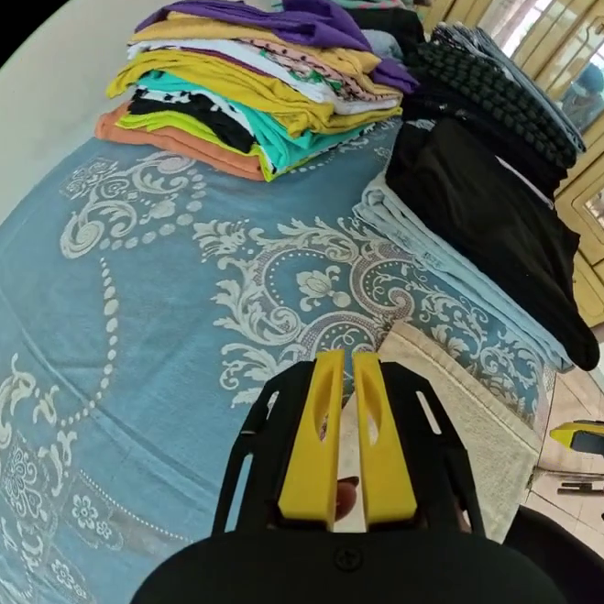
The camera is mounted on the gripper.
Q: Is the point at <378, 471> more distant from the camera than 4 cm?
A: Yes.
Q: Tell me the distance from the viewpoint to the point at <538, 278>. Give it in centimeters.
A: About 21.2 cm.
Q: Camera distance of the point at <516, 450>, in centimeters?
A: About 18.6 cm.
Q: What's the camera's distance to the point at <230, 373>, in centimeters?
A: About 22.7 cm.
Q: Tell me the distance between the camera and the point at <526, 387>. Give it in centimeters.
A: About 23.6 cm.
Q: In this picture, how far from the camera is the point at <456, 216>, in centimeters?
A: About 23.6 cm.
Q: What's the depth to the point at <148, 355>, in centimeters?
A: About 23.1 cm.
